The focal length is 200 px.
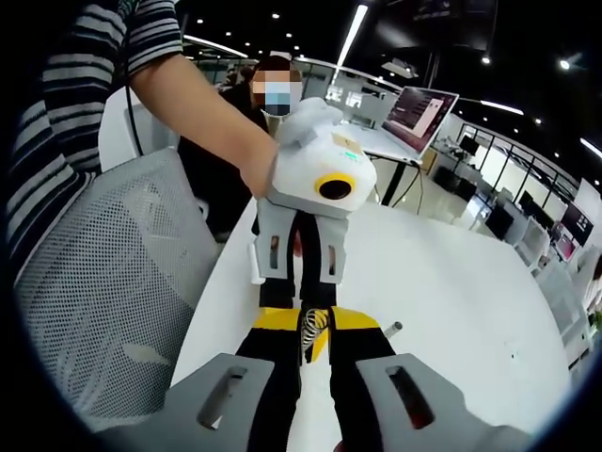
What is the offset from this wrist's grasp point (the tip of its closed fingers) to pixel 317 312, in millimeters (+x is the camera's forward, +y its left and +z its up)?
(21, -2, -9)

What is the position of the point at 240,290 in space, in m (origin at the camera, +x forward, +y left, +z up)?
(0.243, 0.092, -0.089)

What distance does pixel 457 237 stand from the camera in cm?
52.0

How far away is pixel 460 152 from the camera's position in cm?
380.4

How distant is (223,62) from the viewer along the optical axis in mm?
3240

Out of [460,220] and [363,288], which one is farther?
[460,220]

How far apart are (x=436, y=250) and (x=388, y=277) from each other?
0.704ft

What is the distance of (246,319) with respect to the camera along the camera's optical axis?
0.21 m

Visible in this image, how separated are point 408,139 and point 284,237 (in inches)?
22.73

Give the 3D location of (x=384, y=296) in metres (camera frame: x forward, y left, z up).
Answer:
(0.286, -0.119, -0.116)

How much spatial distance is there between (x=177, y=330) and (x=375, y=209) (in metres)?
0.51

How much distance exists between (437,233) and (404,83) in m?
5.42

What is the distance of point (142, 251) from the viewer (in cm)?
15.8

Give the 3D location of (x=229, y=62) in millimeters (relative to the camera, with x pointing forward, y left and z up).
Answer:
(3239, 1874, 3738)

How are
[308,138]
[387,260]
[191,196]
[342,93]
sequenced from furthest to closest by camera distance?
[342,93]
[387,260]
[191,196]
[308,138]

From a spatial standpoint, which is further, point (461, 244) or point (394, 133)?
point (394, 133)

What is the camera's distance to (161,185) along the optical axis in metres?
0.18

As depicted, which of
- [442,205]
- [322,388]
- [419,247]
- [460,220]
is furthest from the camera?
[442,205]

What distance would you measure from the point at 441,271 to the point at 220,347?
438 mm

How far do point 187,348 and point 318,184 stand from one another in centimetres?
21.9

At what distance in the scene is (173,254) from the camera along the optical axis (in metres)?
0.20

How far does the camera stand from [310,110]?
0.416ft

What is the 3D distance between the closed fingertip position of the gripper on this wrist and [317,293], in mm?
29

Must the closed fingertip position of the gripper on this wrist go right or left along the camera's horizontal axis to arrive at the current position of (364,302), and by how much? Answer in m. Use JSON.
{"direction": "right", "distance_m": 0.077}

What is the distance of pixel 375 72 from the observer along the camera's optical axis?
3894 mm

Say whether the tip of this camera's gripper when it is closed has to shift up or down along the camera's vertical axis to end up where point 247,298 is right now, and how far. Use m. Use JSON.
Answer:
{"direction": "down", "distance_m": 0.035}

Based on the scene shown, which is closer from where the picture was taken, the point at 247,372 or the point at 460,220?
the point at 247,372
